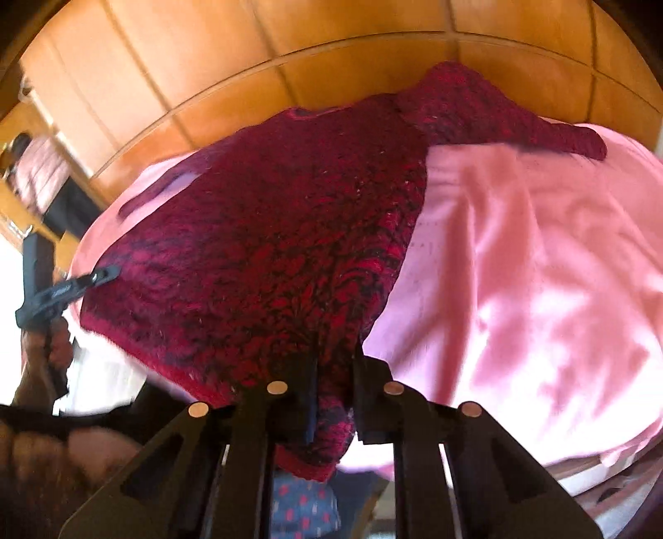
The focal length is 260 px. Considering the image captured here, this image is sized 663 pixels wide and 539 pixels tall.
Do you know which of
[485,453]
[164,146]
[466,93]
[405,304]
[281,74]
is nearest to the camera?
[485,453]

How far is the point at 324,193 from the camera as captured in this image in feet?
0.713

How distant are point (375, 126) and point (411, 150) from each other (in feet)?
0.275

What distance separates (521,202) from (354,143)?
19.0 cm

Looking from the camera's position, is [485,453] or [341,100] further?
[341,100]

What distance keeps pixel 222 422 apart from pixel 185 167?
0.523 meters

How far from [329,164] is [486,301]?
0.199 meters

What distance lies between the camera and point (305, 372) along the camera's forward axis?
0.082 meters

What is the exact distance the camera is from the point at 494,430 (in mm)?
49

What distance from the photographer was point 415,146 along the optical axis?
0.238 meters

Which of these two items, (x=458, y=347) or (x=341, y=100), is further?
(x=341, y=100)

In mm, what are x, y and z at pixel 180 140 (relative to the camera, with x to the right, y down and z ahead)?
(-438, -403, 586)

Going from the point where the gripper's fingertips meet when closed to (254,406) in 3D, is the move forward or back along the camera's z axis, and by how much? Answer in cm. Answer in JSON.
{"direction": "back", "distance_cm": 6.4}

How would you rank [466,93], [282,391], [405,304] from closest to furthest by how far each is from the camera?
1. [282,391]
2. [405,304]
3. [466,93]

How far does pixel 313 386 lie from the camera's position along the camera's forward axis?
76 millimetres

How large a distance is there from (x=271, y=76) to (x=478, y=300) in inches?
23.47

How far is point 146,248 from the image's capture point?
0.708ft

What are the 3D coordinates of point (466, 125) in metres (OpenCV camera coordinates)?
(0.166, -0.184, 0.239)

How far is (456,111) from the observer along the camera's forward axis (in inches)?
9.48

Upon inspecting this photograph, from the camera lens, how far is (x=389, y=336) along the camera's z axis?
148 millimetres

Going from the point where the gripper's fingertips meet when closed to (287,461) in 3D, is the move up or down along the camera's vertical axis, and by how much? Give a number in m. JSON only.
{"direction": "down", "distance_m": 0.037}

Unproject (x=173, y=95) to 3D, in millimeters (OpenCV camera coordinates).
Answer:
(-416, -486, 459)

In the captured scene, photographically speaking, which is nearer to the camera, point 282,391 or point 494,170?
point 282,391

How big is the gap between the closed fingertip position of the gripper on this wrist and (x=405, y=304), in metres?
0.057

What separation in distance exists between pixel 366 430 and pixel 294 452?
0.137 feet

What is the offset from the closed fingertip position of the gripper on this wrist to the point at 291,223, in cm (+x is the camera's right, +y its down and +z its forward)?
(-3.2, -7.9, 7.2)

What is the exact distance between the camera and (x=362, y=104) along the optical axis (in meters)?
0.342
